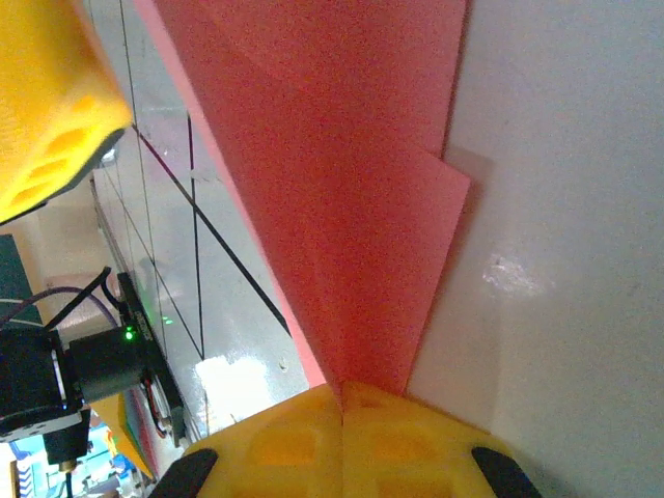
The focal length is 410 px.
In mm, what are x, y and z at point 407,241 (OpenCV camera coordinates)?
(13, -2, 69)

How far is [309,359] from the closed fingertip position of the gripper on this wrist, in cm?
1.8

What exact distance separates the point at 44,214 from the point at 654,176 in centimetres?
71.5

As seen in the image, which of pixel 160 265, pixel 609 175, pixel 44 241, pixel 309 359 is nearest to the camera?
pixel 609 175

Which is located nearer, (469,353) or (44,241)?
(469,353)

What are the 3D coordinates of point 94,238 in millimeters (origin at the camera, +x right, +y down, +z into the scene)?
(-380, -25, 653)

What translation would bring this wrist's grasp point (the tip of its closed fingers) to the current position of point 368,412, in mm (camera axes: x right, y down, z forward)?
(5, -5, -19)

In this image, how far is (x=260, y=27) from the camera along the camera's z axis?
7.3cm

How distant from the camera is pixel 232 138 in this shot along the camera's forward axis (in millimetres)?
81

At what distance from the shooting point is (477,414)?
6.9 cm

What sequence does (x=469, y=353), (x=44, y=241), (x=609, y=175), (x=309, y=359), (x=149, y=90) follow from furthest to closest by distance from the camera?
(x=44, y=241)
(x=149, y=90)
(x=309, y=359)
(x=469, y=353)
(x=609, y=175)

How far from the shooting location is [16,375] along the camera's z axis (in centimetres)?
33.0

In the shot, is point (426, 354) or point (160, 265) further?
point (160, 265)

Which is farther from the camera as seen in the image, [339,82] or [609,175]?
[339,82]

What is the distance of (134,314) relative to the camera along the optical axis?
421 millimetres

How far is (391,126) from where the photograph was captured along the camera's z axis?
65mm

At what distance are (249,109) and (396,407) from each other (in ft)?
0.208

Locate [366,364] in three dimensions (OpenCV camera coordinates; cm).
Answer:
(0.7, 2.4, 8.7)

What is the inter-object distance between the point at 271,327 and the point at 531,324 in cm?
9.5

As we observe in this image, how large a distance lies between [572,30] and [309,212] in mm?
52

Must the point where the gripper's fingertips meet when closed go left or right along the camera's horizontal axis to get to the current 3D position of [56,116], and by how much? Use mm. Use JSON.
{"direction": "left", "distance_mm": 42}

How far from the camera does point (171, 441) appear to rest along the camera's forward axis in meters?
0.382

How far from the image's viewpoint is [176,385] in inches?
13.56

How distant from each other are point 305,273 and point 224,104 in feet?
0.122

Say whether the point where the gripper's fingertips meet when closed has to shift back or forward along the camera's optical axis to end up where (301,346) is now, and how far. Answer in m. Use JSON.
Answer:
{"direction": "forward", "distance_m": 0.019}

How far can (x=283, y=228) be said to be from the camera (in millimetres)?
85

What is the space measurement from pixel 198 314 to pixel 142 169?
104 mm
